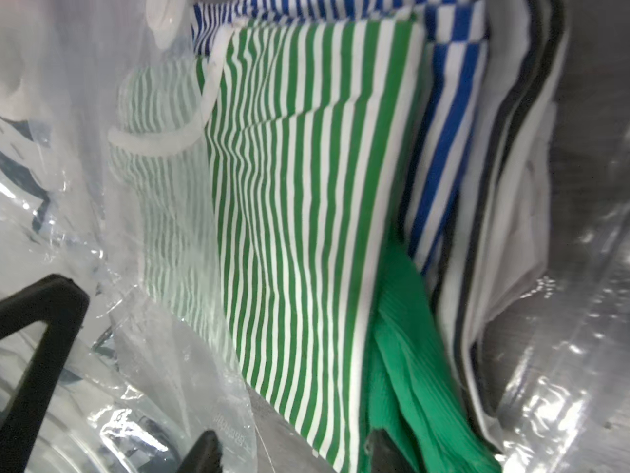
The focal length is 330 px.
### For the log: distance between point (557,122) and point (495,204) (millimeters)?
The straight-line distance between point (557,122) and point (495,204) is 35 millimeters.

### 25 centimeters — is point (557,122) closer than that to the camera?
Yes.

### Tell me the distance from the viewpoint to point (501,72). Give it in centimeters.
Point (501,72) lies at roughly 10.7 centimeters from the camera.

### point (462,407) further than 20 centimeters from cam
No.

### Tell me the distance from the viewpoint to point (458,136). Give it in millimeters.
The camera sees point (458,136) at a depth of 108 millimeters.

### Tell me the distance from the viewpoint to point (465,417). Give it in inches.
The depth of point (465,417) is 4.7 inches.

